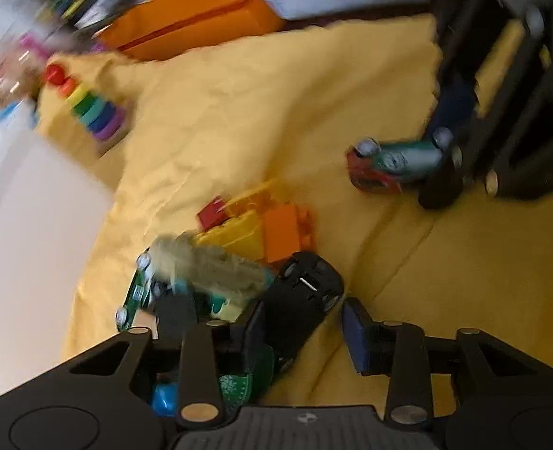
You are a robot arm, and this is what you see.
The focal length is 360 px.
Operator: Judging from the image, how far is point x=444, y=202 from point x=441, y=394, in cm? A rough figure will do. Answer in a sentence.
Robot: The direct distance between point x=444, y=202 and point x=441, y=394 works out to 8 cm.
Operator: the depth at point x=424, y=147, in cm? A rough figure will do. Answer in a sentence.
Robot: The estimated depth of point x=424, y=147 from the camera is 15 cm.
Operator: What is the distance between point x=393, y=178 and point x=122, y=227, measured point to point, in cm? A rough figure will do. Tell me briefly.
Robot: Straight-line distance, point x=393, y=178 to point x=122, y=227: 22 cm.
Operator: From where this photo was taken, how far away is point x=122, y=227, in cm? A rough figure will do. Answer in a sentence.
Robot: From the lens, point x=122, y=227 is about 28 cm away.
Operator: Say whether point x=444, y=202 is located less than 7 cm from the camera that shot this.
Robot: no
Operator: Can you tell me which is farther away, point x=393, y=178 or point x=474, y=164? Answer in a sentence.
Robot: Between point x=393, y=178 and point x=474, y=164, the one lying at greater depth is point x=393, y=178.
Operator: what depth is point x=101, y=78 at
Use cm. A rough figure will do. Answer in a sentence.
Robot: Looking through the camera, point x=101, y=78 is about 43 cm away.
